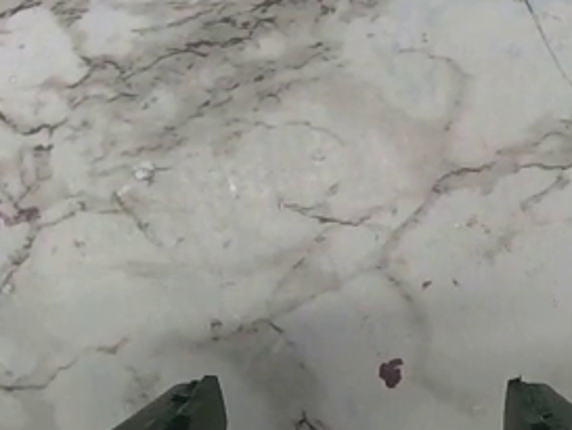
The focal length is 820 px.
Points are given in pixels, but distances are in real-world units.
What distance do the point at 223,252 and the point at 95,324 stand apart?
0.176ft

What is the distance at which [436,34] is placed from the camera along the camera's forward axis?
251mm

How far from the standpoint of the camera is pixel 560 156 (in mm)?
239

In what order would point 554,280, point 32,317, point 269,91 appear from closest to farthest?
point 554,280 < point 269,91 < point 32,317

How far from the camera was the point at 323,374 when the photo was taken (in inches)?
10.34

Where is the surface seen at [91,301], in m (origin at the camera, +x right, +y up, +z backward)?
(-0.066, -0.030, -0.290)

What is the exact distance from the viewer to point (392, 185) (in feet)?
0.839

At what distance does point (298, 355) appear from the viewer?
0.266m

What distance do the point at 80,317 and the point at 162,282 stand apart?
3.4cm

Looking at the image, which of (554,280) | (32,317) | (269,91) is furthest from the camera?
(32,317)

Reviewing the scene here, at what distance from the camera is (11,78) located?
0.300 m

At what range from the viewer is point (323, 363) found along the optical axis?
263 millimetres

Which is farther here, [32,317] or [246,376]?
[32,317]

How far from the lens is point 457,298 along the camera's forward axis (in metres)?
0.249

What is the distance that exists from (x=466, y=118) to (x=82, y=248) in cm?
13.7

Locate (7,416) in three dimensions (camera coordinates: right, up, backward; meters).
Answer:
(-0.099, -0.072, -0.301)

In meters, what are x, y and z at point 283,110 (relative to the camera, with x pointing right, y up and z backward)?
(0.000, 0.033, -0.267)

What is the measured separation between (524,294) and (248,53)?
0.116 meters

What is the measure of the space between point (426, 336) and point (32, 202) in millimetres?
144

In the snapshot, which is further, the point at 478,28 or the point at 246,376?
the point at 246,376

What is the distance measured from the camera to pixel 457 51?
0.249 m

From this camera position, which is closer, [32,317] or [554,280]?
[554,280]

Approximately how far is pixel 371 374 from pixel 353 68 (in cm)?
9.6
